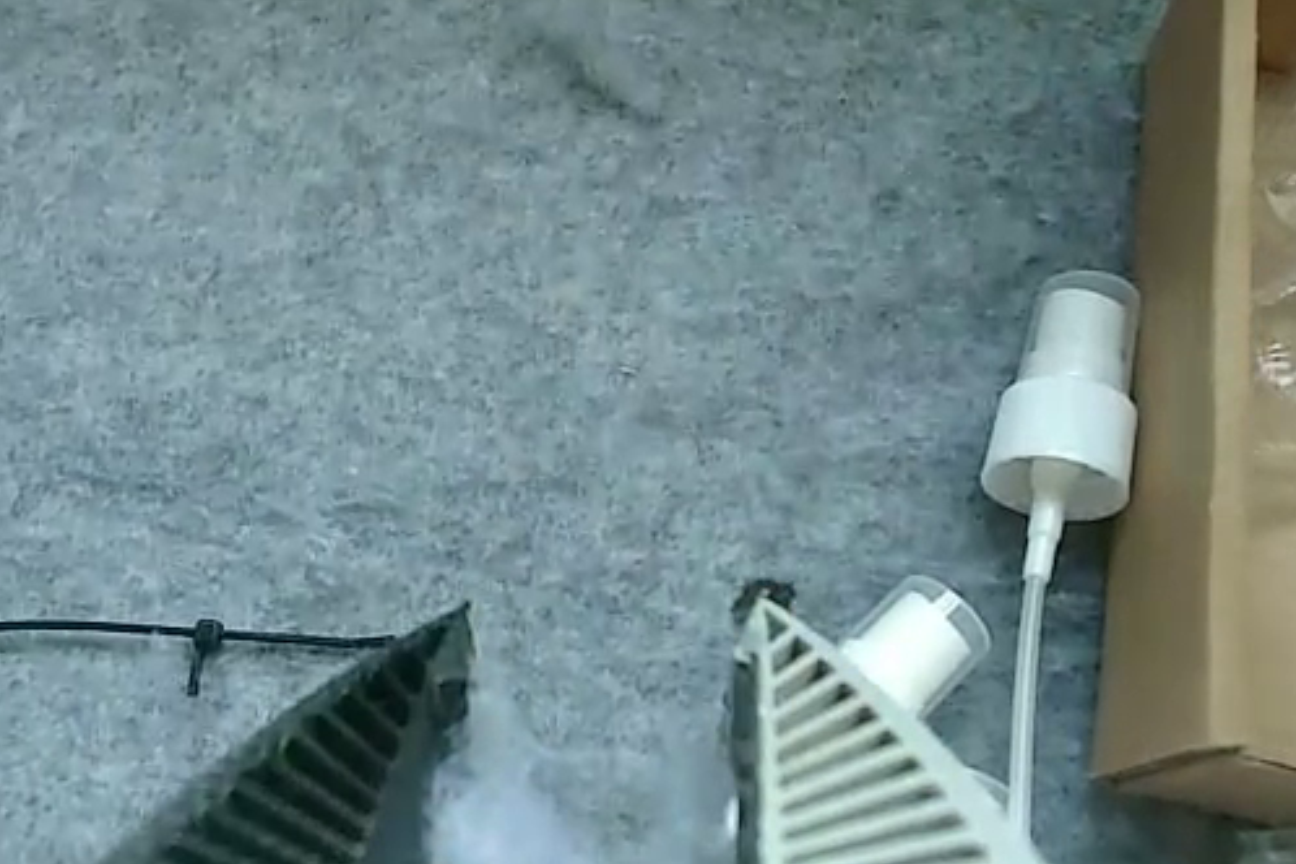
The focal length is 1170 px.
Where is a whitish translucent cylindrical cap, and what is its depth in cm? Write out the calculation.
Position in the image: (925, 638)
Edge pixels: (879, 604), (958, 679)
Size in pixels = √((958 − 879)² + (679 − 604)²) = 109 px
Physical size ≈ 1.7 cm
Depth = focal length × physical size ÷ size in pixels = 1170 × 1.7 ÷ 109 = 18.2 cm
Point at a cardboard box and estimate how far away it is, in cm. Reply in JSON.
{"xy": [1219, 672], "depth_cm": 15.8}
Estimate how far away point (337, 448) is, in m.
0.227
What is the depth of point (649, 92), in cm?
24.9
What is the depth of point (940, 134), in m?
0.239
